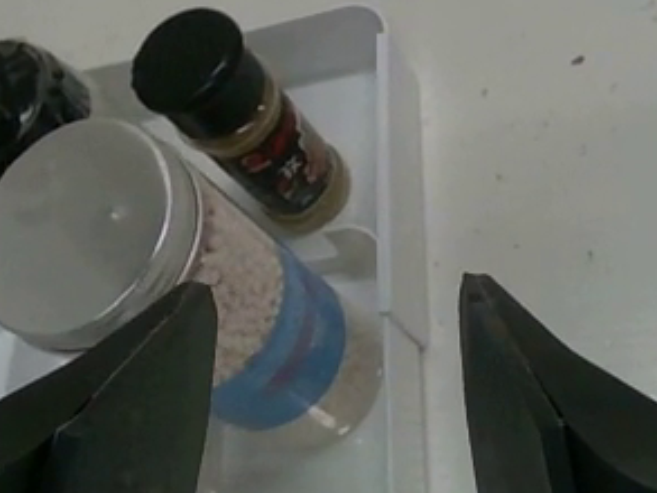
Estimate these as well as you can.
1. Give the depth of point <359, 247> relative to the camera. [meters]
It's roughly 0.332 meters from the lens.
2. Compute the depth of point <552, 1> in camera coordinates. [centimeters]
I'd say 37.0 centimeters.
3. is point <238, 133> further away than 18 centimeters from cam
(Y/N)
Y.
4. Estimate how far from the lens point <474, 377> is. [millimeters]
About 130 millimeters from the camera.
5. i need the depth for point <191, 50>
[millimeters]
Around 289 millimeters.
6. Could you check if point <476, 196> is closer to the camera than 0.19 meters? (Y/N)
N.
